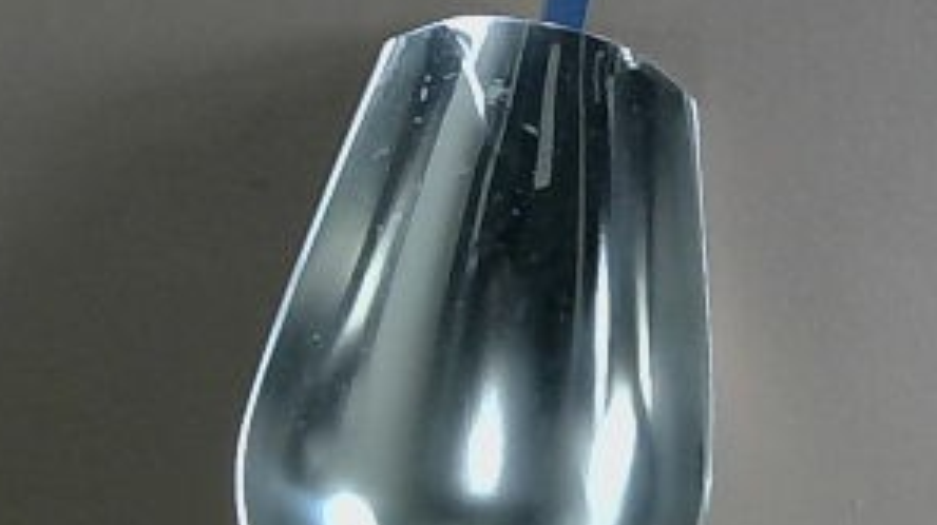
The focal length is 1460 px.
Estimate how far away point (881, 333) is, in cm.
34.7
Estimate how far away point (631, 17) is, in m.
0.343
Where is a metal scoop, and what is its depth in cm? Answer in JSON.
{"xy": [473, 457], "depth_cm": 31.5}
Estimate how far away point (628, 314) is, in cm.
32.2
